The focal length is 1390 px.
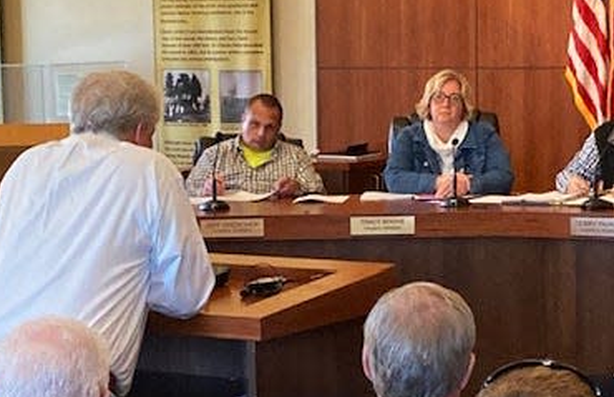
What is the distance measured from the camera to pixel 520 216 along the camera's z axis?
5.06 meters

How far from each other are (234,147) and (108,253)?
3.00 meters

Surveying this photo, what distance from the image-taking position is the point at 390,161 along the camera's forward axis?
5.99m

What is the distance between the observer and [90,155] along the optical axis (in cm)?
315

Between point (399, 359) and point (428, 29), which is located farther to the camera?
point (428, 29)

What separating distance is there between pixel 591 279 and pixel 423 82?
311 cm

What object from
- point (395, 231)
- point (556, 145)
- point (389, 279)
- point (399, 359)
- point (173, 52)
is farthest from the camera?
point (173, 52)

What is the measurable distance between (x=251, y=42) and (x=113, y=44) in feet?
3.63

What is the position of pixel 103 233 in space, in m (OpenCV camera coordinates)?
(-0.45, 0.08, 3.10)

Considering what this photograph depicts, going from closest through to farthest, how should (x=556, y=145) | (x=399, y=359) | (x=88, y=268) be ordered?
(x=399, y=359), (x=88, y=268), (x=556, y=145)

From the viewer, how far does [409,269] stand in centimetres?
514

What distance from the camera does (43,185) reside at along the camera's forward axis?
10.3 feet

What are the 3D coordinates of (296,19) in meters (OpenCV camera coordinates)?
(-0.07, -1.15, 8.91)

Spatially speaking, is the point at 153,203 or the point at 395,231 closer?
the point at 153,203

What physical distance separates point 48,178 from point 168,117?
6055 mm

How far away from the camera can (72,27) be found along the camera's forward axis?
9564mm

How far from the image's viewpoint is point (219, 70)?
29.5 ft

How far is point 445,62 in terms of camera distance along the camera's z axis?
7909 millimetres

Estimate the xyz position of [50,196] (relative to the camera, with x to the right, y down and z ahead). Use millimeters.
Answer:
(-575, -4, 3129)

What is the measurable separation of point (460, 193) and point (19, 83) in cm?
433

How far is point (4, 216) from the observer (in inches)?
126

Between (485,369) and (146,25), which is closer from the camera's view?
(485,369)

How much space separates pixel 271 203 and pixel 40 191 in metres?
2.47
